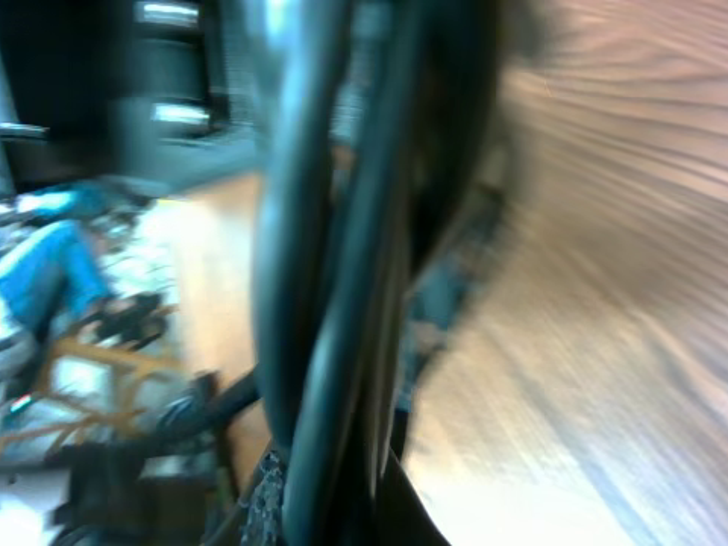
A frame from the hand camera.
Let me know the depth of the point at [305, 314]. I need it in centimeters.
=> 7.5 cm
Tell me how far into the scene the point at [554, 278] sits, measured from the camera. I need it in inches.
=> 12.1 in
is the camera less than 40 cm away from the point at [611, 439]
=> Yep
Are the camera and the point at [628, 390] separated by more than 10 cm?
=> Yep
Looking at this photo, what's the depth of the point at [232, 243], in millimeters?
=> 629 mm
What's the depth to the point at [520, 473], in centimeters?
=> 29.0 cm
